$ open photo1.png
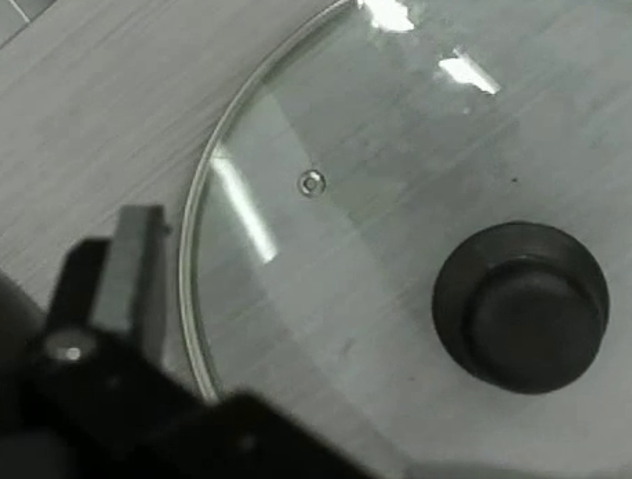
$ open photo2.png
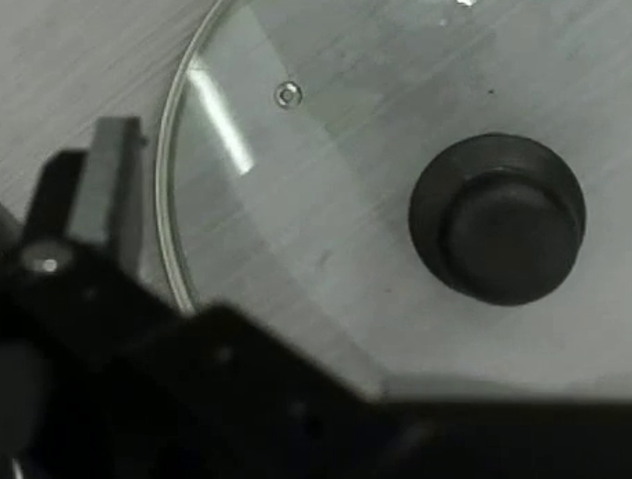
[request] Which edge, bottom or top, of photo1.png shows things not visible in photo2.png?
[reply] Top
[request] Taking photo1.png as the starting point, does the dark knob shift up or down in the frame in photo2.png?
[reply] Up
